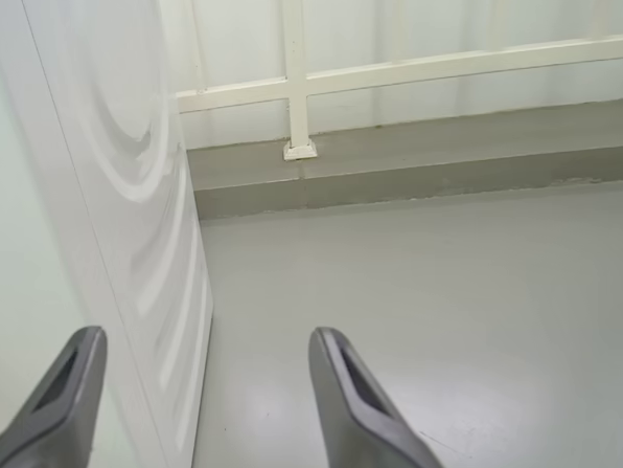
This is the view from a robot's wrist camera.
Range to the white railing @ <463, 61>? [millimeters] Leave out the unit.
1124
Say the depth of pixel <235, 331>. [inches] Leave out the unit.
31.0
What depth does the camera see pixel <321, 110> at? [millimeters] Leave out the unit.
1257
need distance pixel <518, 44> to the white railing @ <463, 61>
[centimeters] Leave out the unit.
15.1
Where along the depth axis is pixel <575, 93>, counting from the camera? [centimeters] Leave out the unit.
130.6
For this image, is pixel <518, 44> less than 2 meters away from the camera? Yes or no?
Yes.
